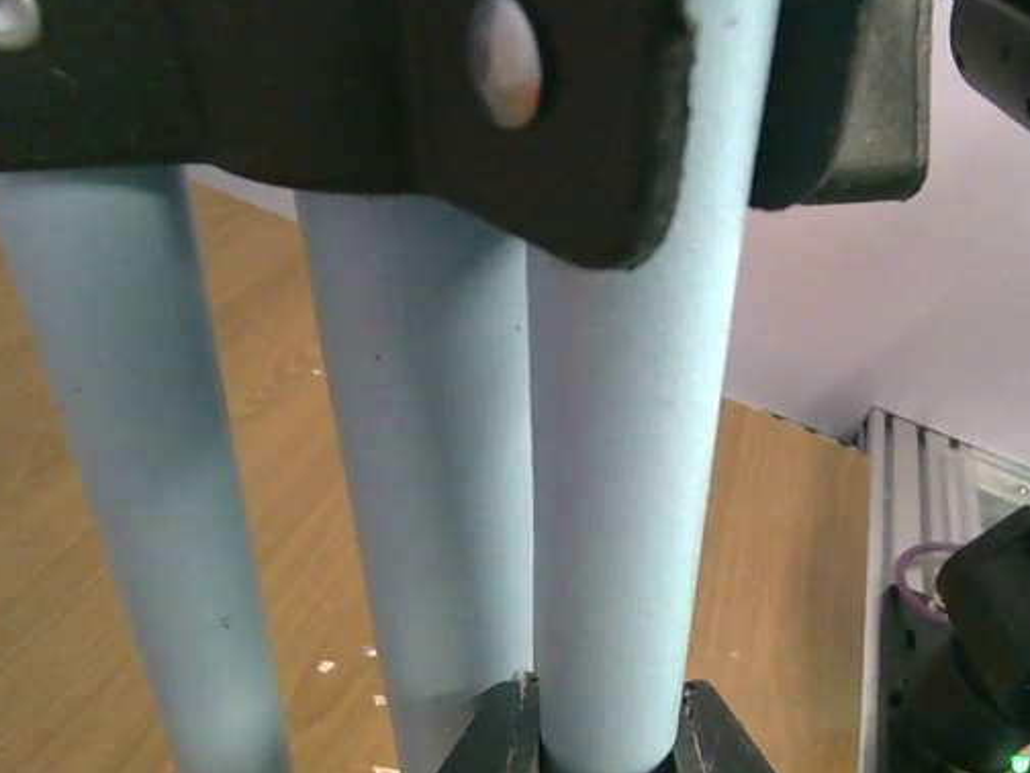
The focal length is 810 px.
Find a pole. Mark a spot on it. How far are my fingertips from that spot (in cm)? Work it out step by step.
Where the fingertips would meet: at (608, 729), depth ≈ 9.5 cm
Pole: at (630, 346), depth ≈ 5.6 cm
Forward = object depth - fingertip depth = 5.6 - 9.5 = -3.9 cm
Right of the fingertips ≈ 0.1 cm
Down from the fingertips ≈ -4.1 cm
Straight-line distance = sqrt(forward^2 + right^2 + down^2) = sqrt((-3.9)^2 + 0.1^2 + (-4.1)^2) = 5.7 cm
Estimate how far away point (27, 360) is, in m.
0.47
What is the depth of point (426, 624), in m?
0.09
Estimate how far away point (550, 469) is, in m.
0.06
